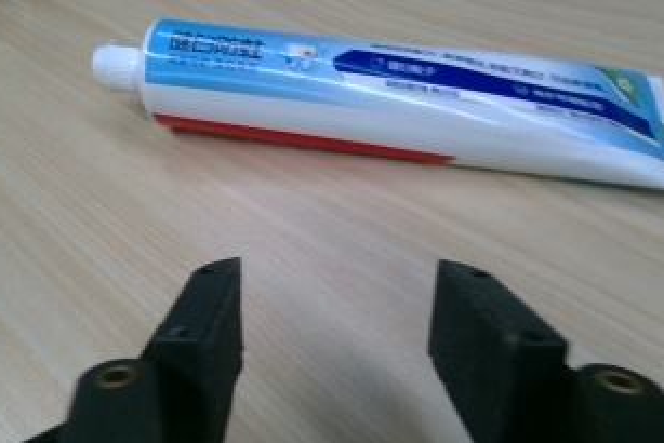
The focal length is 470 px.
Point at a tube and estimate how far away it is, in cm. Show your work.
Position in the image: (474, 109)
Edge pixels: (393, 157), (407, 46)
Apparent size = √((407 − 393)² + (157 − 46)²) = 112 px
Actual size ≈ 3.7 cm
Depth = focal length × actual size / apparent size = 470 × 3.7 / 112 = 15.5 cm
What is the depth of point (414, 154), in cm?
16.1
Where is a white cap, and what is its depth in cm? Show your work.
Position in the image: (117, 65)
Edge pixels: (115, 89), (120, 44)
Apparent size = √((120 − 115)² + (89 − 44)²) = 45 px
Actual size ≈ 1.6 cm
Depth = focal length × actual size / apparent size = 470 × 1.6 / 45 = 16.7 cm
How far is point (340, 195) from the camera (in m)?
0.16
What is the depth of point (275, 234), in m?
0.16
